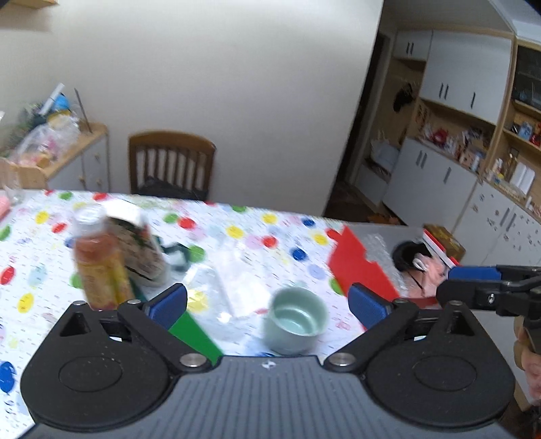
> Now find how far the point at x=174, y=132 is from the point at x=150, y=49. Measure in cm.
42.4
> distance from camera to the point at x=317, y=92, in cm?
111.2
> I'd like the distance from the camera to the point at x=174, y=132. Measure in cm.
104.3
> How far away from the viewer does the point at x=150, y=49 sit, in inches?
32.5
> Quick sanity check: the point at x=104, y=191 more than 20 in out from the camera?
Yes.
